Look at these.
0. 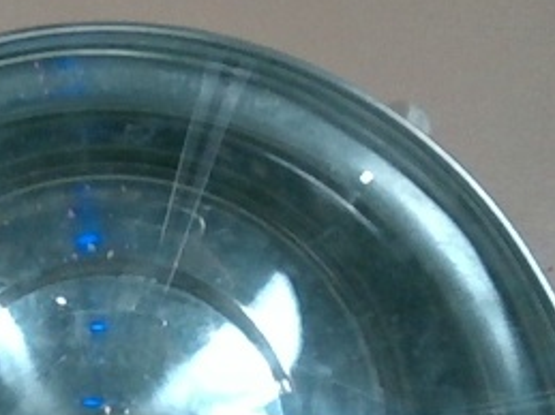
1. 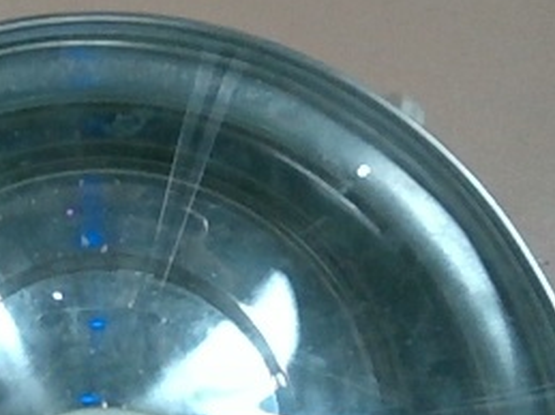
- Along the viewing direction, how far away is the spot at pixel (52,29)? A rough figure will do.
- 19 cm
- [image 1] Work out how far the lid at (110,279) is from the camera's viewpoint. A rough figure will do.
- 21 cm
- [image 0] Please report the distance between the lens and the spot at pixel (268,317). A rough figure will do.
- 21 cm
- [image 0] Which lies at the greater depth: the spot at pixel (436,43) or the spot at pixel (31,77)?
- the spot at pixel (436,43)
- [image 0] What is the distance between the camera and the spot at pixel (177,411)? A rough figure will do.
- 21 cm
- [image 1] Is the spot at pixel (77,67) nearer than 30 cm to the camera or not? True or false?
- true
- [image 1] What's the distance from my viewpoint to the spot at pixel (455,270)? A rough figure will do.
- 20 cm
